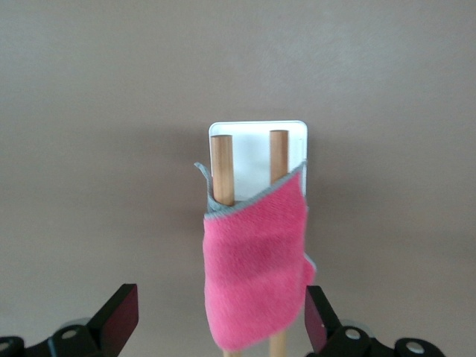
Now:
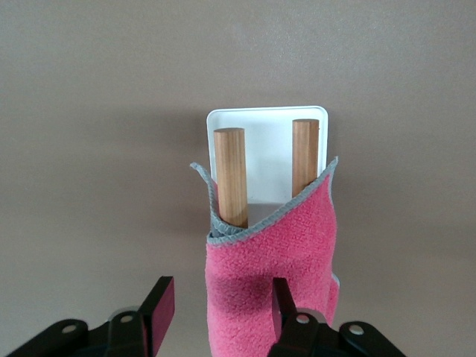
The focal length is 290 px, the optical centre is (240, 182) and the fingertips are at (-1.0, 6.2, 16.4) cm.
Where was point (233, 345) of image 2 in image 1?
[222, 299]
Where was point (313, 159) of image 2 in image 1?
[284, 159]
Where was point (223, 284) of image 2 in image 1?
[214, 248]
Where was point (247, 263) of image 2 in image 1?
[232, 232]
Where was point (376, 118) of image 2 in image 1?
[347, 131]
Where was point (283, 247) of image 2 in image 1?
[259, 222]
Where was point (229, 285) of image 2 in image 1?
[219, 248]
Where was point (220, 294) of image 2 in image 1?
[213, 256]
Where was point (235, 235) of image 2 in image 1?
[224, 211]
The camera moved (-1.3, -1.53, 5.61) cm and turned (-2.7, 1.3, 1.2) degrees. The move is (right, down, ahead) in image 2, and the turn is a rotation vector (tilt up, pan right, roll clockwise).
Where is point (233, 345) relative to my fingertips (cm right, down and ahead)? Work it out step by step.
In image 1: (222, 299)
Lens distortion: small
Corrected for the turn = (222, 299) rotated by (2.7, -1.3, -1.2) degrees = (218, 284)
Parallax in y = 284 - 345 = -61 px
Pixels from centre = 284 - 182 = 102 px
Depth = (focal length * move down - pixels from centre * move ahead) / parallax = (290 * (-1.53) - 102 * 5.61) / (-61) = (-443.7 - 572.22) / (-61) = -1015.92 / (-61) = 16.7 cm
Right of the camera = (x - centre x) * depth / focal length = (233 - 240) * 16.7 / 290 = -0.4 cm
Down from the camera = (y - centre y) * depth / focal length = (345 - 182) * 16.7 / 290 = 9.4 cm
From the fingertips = (right, down, depth) - fingertips = (-0.4, 9.4, 16.7) - (-1.0, 6.2, 16.4) = (0.6, 3.2, 0.3) cm
Between the fingers? no
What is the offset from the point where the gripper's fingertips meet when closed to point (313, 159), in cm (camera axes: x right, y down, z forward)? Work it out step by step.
In image 1: (284, 159)
Lens distortion: small
Corrected for the turn = (284, 159) rotated by (2.7, -1.3, -1.2) degrees = (277, 144)
Parallax in x = 277 - 313 = -36 px
Pixels from centre = 277 - 240 = 37 px
Depth = (focal length * move right - pixels from centre * move ahead) / parallax = (290 * (-1.3) - 37 * 5.61) / (-36) = (-377 - 207.57) / (-36) = -584.57 / (-36) = 16.2 cm
Right of the camera = (x - centre x) * depth / focal length = (313 - 240) * 16.2 / 290 = 4.1 cm
Down from the camera = (y - centre y) * depth / focal length = (159 - 182) * 16.2 / 290 = -1.3 cm
From the fingertips = (right, down, depth) - fingertips = (4.1, -1.3, 16.2) - (-1.0, 6.2, 16.4) = (5.1, -7.5, -0.2) cm
Between the fingers? no
